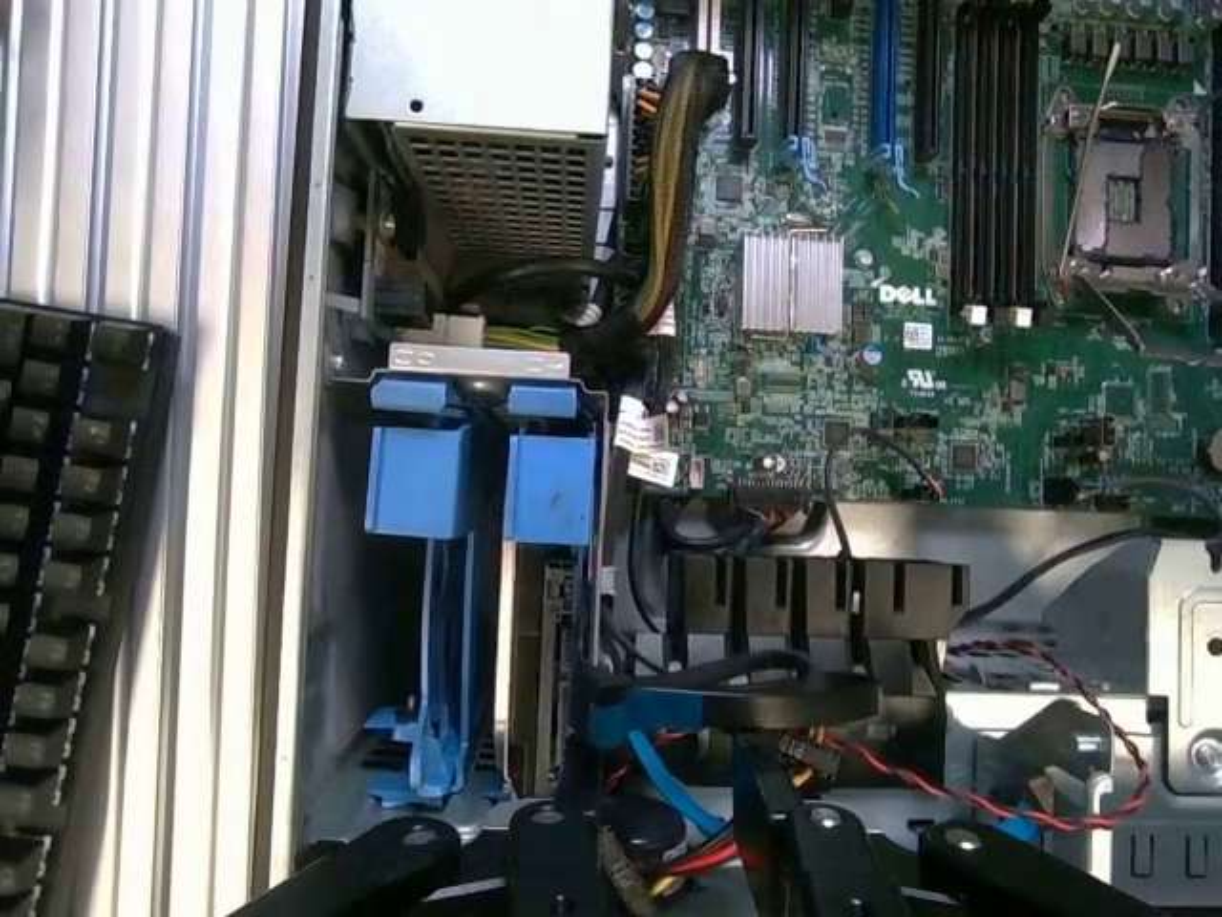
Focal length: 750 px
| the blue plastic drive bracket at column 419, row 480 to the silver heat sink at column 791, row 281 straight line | 20 cm |
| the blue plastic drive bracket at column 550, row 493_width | 2 cm |
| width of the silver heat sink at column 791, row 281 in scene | 4 cm |
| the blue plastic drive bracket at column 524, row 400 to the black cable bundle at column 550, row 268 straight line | 8 cm |
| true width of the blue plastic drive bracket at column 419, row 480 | 2 cm |
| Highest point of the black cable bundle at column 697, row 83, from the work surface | 10 cm |
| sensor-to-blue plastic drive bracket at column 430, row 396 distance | 18 cm |
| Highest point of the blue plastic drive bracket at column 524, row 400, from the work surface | 16 cm |
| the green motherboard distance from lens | 32 cm |
